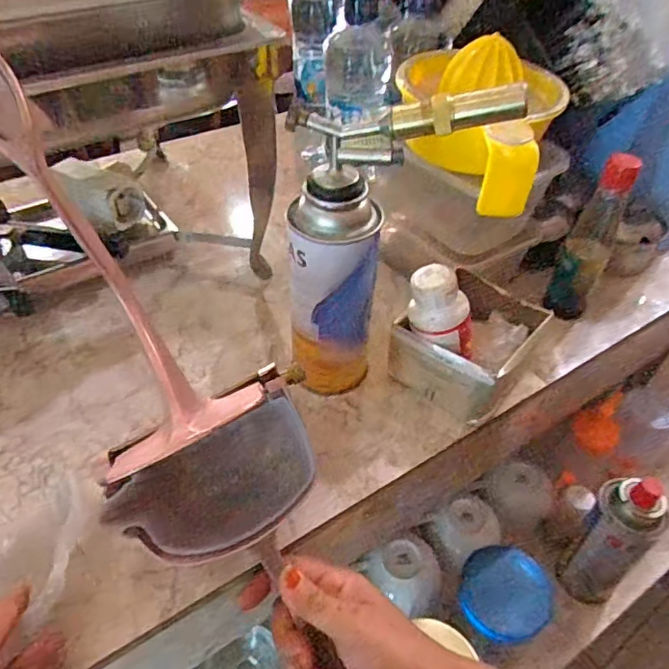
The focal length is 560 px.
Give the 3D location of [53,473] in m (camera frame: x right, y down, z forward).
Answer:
(-0.206, 0.102, 0.409)

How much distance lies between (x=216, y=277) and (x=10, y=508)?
0.929ft

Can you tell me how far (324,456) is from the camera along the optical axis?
1.436 feet

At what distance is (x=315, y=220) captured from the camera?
0.374 m

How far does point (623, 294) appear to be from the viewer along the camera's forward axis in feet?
1.862

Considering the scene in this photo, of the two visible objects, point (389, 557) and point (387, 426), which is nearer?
point (387, 426)

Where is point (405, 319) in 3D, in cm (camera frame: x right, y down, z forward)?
(5.6, -1.2, 43.8)

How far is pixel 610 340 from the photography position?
552mm

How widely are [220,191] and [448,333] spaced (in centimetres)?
39.8

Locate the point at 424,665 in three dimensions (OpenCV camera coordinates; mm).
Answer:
(55, 201, 339)

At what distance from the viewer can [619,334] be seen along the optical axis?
55.7cm

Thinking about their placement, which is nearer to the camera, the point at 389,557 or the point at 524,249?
the point at 524,249

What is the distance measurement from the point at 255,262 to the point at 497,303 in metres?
0.235

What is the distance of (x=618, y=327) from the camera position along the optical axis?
0.561m

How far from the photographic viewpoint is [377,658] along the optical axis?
329 millimetres

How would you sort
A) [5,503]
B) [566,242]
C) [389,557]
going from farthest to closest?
[389,557] > [566,242] > [5,503]

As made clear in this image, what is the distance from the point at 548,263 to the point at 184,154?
50.0 cm

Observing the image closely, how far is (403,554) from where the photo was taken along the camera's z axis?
0.622 metres

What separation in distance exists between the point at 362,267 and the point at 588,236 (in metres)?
0.252

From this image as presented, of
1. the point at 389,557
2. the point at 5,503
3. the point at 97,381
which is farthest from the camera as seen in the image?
the point at 389,557

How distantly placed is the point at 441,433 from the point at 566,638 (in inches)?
14.64

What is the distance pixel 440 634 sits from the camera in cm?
50.5
